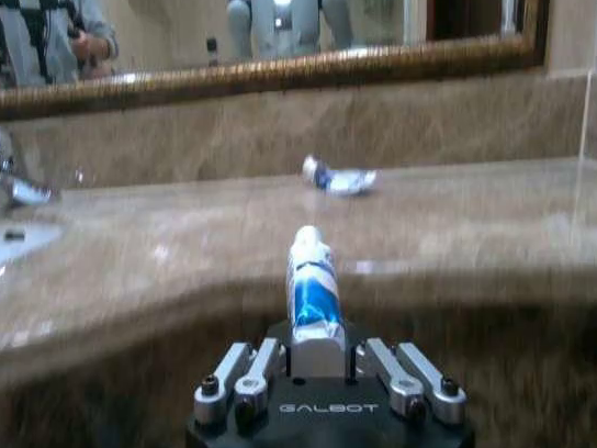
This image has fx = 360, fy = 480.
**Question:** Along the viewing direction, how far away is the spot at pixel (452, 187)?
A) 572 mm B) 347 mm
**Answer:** A

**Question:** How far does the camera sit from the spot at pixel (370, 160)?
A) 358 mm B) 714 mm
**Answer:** B

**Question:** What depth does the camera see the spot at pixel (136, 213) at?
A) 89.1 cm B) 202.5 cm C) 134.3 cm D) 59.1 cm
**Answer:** D

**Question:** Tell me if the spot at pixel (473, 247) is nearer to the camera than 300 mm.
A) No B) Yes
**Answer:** A

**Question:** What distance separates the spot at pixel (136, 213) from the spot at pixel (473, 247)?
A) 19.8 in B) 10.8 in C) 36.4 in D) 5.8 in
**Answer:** A

